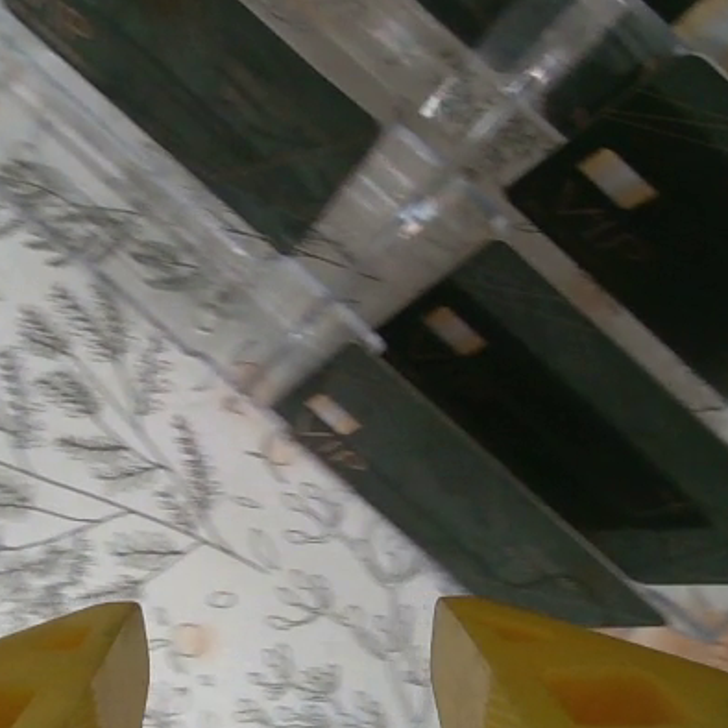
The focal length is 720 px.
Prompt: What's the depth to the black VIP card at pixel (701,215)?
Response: In this image, the depth of the black VIP card at pixel (701,215) is roughly 11.0 cm.

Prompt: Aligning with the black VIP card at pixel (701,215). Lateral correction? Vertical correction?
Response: For a straight-on approach to the black VIP card at pixel (701,215), shift the end effector 6.4 cm right and 4.5 cm up.

